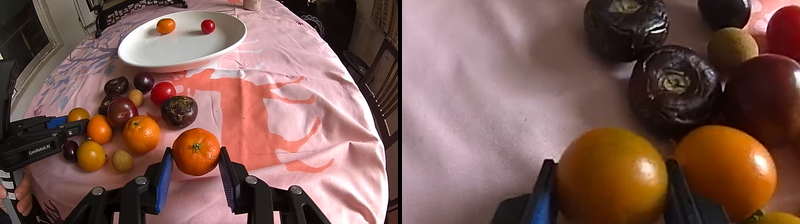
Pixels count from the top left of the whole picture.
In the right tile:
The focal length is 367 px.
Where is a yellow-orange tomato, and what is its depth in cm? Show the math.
Position in the image: (612, 182)
Edges: (558, 183), (667, 183)
Size in pixels = 667 - 558 = 109 px
True size ≈ 3.2 cm
Depth = focal length × true size / size in pixels = 367 × 3.2 / 109 = 10.8 cm
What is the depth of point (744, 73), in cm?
14.3
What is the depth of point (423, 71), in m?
0.153
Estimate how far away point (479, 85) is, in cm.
15.3
